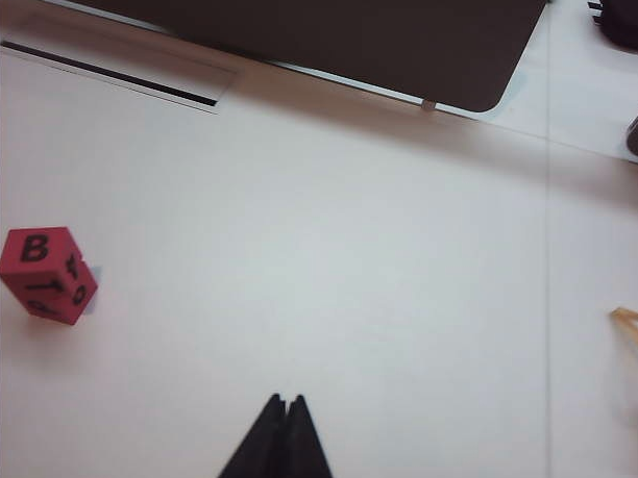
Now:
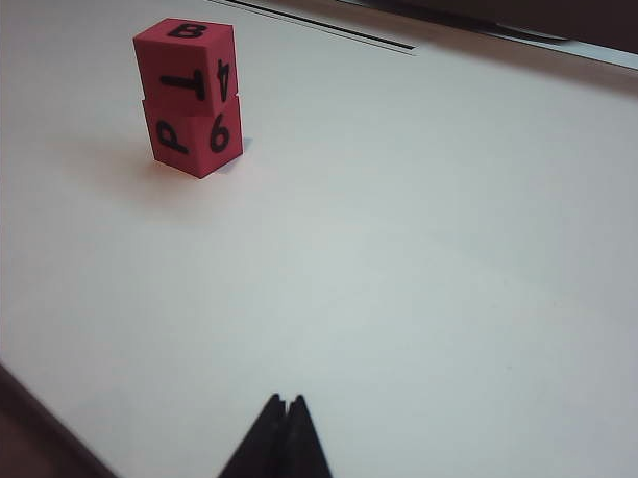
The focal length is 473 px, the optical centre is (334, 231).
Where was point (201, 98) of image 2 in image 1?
[60, 291]
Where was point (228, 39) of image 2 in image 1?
[67, 238]
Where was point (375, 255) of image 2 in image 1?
[212, 361]
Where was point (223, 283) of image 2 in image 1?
[119, 418]
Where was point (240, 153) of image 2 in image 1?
[96, 287]
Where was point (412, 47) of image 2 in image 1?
[214, 101]
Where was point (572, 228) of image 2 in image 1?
[332, 298]
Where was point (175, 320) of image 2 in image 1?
[97, 456]
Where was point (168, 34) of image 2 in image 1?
[21, 259]
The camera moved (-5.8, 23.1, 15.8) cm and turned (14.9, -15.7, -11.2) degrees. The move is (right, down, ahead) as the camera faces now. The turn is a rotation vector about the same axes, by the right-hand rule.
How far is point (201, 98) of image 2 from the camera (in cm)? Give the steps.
Same point in image 1: (60, 291)
Lens distortion: small
Without the rotation = (60, 291) rotated by (-14.9, 15.7, 11.2) degrees = (186, 368)
Parallax in y = 368 - 98 = 270 px
Pixels from centre = 368 - 231 = 137 px
Depth = (focal length * move down - pixels from centre * move ahead) / parallax = (473 * 23.1 - 137 * 15.8) / 270 = (10926.3 - 2164.6) / 270 = 8761.7 / 270 = 32.5 cm
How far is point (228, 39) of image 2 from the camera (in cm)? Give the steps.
Same point in image 1: (67, 238)
Lens distortion: small
Without the rotation = (67, 238) rotated by (-14.9, 15.7, 11.2) degrees = (206, 320)
Parallax in y = 320 - 39 = 281 px
Pixels from centre = 320 - 231 = 89 px
Depth = (focal length * move down - pixels from centre * move ahead) / parallax = (473 * 23.1 - 89 * 15.8) / 281 = (10926.3 - 1406.2) / 281 = 9520.1 / 281 = 33.9 cm
